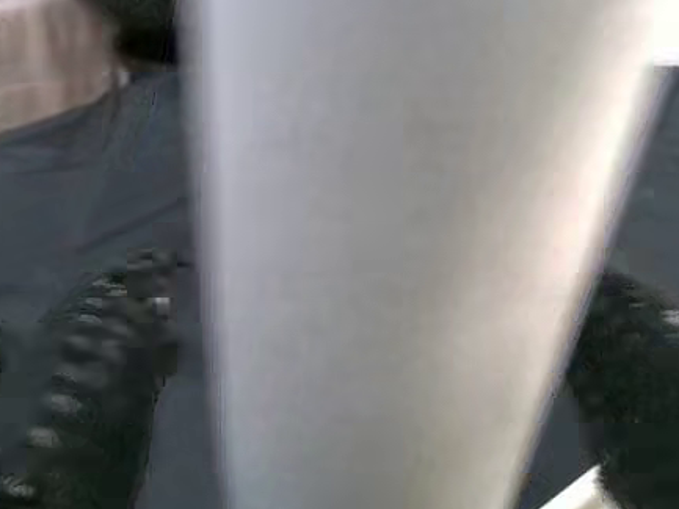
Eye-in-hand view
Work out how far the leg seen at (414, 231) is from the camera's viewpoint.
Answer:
roughly 55mm
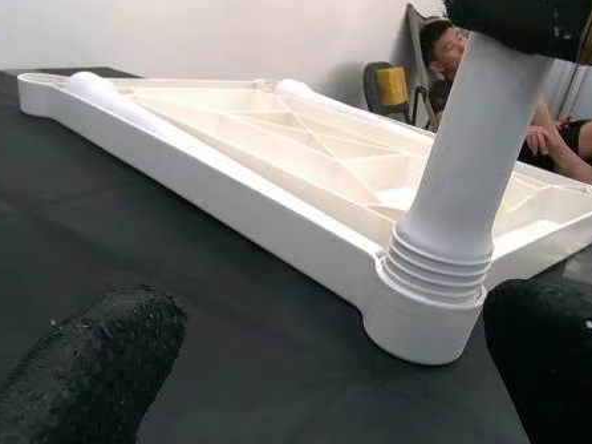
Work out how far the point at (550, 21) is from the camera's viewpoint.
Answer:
roughly 220mm
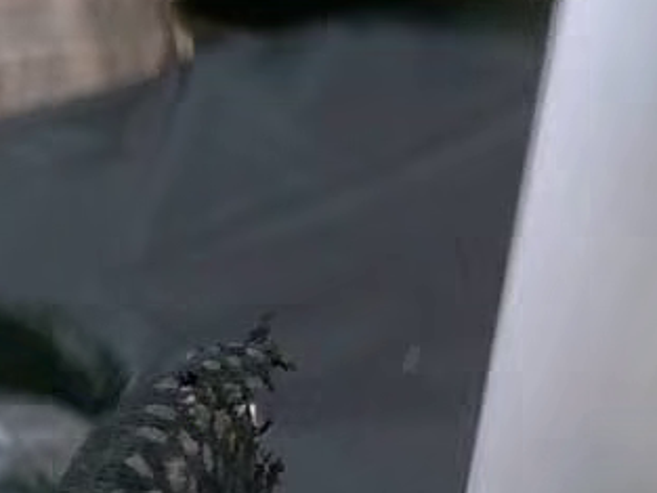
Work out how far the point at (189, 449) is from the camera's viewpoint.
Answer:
roughly 76mm
